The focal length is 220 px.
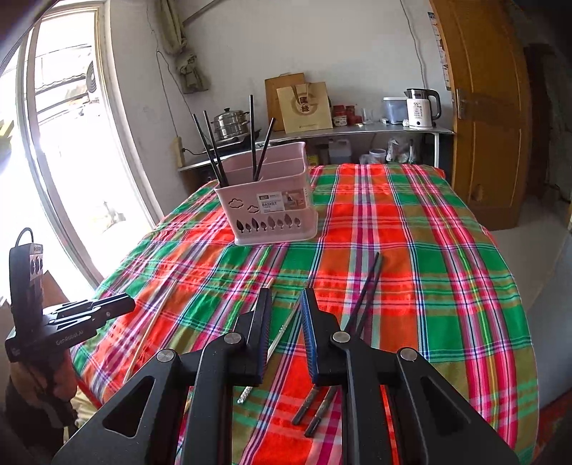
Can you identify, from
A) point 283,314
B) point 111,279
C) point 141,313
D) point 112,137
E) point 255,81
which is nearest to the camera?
point 283,314

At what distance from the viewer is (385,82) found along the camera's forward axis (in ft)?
3.741

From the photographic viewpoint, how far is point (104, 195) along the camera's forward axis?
9.315 ft

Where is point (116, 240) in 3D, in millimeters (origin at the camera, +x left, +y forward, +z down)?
(2349, 2426, 16)

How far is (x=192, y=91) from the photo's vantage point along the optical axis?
1.411 meters

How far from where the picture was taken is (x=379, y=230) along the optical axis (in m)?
0.328

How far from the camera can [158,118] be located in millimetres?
1198

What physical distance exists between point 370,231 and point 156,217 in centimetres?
152.0

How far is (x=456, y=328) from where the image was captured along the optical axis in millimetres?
164

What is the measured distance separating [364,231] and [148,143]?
4.887ft

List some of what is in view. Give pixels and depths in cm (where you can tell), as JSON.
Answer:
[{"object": "wooden door", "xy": [482, 107]}, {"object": "kettle", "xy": [422, 107], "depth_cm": 84.0}, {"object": "window", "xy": [53, 161]}, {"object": "metal chopstick", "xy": [282, 332], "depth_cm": 22.5}]

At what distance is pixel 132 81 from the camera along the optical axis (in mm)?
908

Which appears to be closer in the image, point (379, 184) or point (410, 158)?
point (379, 184)

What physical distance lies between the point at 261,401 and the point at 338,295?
0.483 ft

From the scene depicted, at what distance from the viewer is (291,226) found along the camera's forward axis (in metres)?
0.352

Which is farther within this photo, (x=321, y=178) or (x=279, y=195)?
(x=321, y=178)

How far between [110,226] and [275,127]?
3457mm

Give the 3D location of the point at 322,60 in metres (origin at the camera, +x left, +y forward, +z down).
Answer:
(-0.274, 1.180, -1.290)
